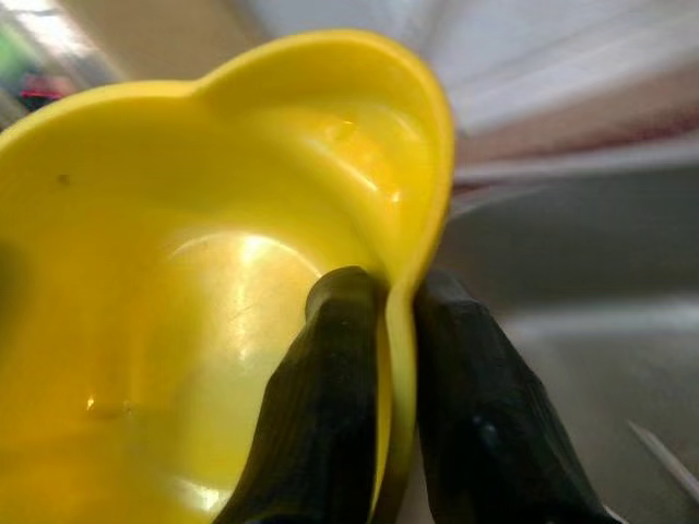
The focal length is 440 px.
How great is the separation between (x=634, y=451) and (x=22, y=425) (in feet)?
1.062

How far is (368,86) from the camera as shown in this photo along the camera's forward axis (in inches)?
3.40

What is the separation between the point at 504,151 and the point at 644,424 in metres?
0.205

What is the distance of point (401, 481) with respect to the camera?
0.212ft

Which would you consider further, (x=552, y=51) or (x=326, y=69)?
(x=552, y=51)

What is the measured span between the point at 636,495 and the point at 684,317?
128mm

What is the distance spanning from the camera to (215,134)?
0.335ft

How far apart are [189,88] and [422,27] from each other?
0.283 metres

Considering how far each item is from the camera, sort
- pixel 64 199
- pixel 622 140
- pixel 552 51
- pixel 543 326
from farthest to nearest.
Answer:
pixel 543 326 > pixel 552 51 > pixel 622 140 > pixel 64 199

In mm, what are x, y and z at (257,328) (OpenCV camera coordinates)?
(-25, 20, 120)

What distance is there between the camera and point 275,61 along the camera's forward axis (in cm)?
8.6

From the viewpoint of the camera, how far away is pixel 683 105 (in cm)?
24.2

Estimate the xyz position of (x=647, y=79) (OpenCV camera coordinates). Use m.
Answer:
(0.193, -0.115, 0.277)

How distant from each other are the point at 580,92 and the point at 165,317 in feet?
1.033

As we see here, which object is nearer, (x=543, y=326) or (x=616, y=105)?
(x=616, y=105)

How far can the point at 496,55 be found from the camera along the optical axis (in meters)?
0.319

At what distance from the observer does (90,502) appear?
0.113 m

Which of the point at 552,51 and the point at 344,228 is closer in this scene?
the point at 344,228

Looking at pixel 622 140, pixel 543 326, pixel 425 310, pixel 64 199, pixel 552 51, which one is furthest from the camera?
pixel 543 326

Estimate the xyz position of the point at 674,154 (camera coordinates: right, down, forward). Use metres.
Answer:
(0.176, -0.055, 0.232)

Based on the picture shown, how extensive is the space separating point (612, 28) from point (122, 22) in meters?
0.318

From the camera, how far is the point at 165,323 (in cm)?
12.7

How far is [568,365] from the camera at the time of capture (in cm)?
33.7
